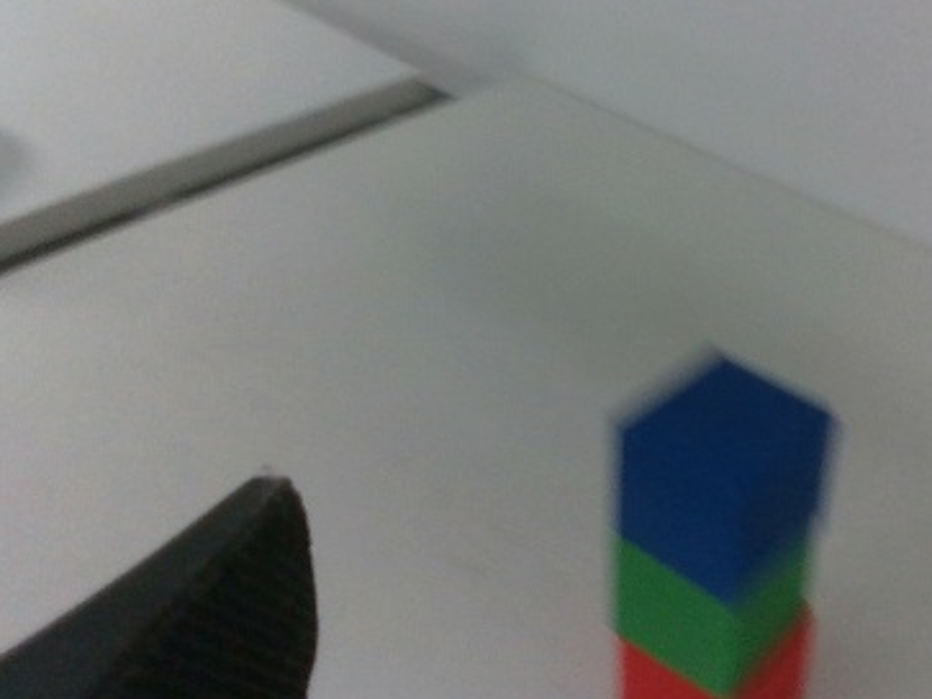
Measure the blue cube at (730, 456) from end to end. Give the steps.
Physical size ≈ 6.4 cm
Endpoints: (661, 561), (777, 386)
Apparent size = √((777 - 661)² + (561 - 386)²) = 210 px
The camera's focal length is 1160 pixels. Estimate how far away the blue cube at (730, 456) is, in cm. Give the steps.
Distance = focal length · physical size / apparent size = 1160 · 6.4 / 210 = 35.4 cm
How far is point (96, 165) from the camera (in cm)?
74.6
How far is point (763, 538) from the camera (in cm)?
34.5
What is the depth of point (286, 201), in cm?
71.8
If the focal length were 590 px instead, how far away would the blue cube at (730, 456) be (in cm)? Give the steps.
Distance = focal length · physical size / apparent size = 590 · 6.4 / 210 = 18.0 cm
